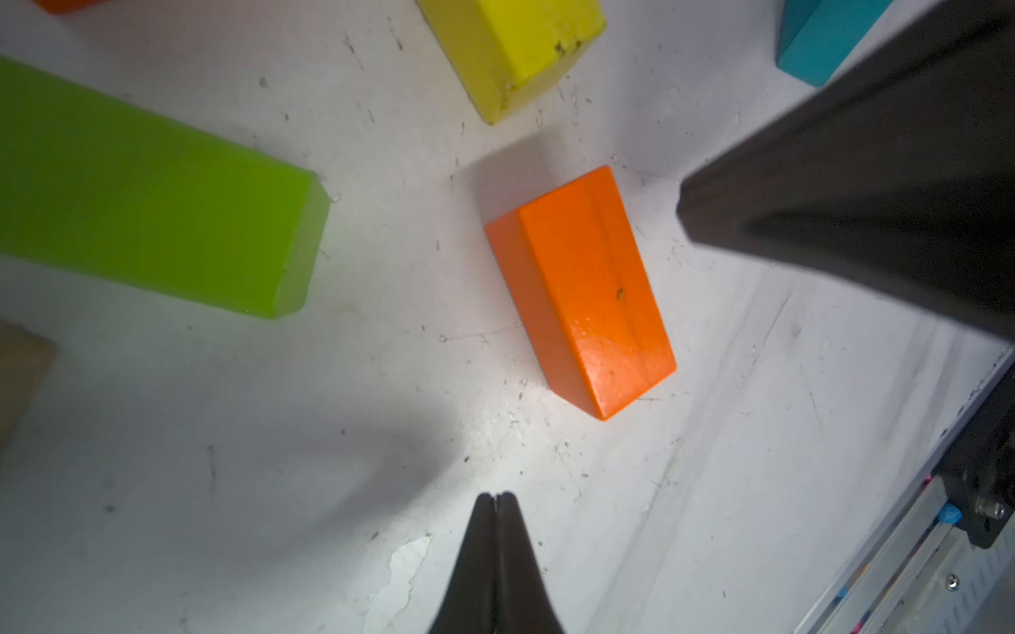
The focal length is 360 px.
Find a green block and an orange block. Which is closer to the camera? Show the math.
Green block: pixel (135, 201), depth: about 6.4 cm
Orange block: pixel (565, 249), depth: about 9.2 cm
Comparison: 6.4 < 9.2
Closer to the camera: green block
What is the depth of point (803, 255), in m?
0.088
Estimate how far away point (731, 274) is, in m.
0.151
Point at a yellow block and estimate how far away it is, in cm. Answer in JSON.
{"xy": [513, 45], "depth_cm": 8.6}
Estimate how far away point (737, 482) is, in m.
0.161
